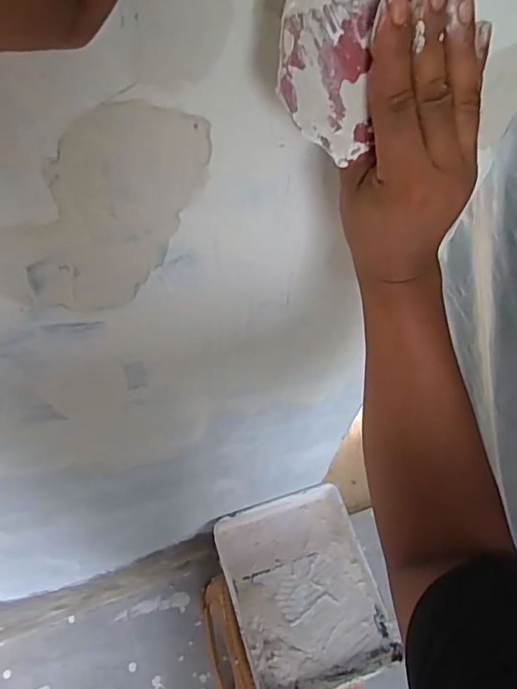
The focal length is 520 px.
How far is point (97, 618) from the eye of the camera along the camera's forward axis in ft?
4.391

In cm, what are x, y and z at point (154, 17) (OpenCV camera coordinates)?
(-5.0, -15.7, 25.6)

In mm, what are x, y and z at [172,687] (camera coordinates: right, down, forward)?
(-213, 851, 1271)

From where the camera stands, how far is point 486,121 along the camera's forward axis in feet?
1.252

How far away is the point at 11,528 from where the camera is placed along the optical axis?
27.86 inches

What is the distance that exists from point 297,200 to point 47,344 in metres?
0.228

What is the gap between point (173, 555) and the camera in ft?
3.823

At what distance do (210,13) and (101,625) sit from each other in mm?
1441

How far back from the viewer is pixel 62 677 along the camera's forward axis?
126.4 cm

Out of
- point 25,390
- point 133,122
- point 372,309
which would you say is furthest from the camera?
point 25,390

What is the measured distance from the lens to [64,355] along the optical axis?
1.445 feet

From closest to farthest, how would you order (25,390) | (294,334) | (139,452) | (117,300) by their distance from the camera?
1. (117,300)
2. (25,390)
3. (294,334)
4. (139,452)

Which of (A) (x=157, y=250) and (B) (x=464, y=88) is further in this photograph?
(A) (x=157, y=250)

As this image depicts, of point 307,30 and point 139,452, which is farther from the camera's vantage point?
point 139,452

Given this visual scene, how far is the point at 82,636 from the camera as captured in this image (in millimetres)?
1314

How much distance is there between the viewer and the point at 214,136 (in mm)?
318

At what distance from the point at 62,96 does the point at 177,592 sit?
1376 mm

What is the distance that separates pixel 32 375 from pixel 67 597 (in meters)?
0.925

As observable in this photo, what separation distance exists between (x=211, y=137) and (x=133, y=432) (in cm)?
37.4

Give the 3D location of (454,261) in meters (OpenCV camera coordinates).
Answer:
(0.290, -0.122, 0.766)

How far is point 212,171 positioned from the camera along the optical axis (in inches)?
13.34

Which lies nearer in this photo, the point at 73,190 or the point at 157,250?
the point at 73,190

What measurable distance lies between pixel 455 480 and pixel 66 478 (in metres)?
0.459
